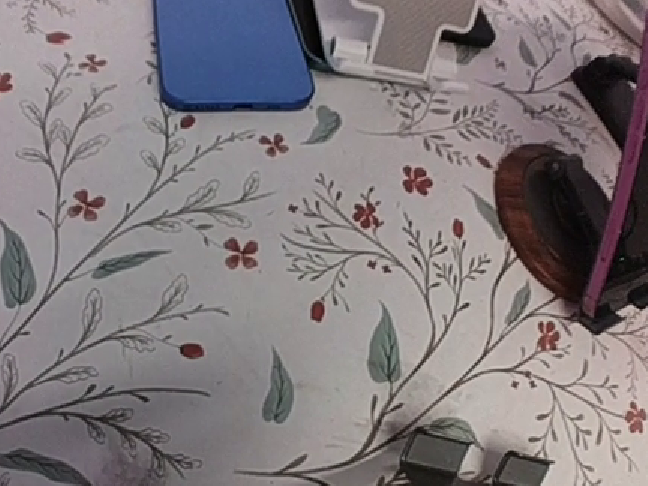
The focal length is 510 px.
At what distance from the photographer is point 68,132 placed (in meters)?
0.19

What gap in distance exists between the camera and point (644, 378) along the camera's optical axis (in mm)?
236

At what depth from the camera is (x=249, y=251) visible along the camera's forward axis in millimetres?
193

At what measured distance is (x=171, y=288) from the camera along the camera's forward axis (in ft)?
0.58

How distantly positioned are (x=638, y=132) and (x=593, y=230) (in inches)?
2.95

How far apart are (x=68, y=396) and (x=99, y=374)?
0.044 ft

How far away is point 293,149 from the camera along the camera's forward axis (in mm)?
221

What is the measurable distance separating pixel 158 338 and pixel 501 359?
0.14 meters

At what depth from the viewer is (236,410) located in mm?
165

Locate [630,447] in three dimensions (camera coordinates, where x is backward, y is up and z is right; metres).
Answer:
(-0.214, -0.100, 0.158)

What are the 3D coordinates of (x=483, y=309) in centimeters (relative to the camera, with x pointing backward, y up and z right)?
(-21.7, -2.8, 7.1)

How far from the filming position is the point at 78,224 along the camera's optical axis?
6.88 inches

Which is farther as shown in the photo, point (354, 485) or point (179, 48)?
point (179, 48)

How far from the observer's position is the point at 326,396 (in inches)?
6.99

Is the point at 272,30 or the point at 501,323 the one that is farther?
the point at 272,30

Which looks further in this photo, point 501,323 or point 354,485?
point 501,323

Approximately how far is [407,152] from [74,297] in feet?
0.53

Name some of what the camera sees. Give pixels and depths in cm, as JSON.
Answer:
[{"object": "floral cloth", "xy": [101, 345], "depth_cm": 15.9}, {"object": "round wooden stand", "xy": [543, 218], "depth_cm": 24.0}]
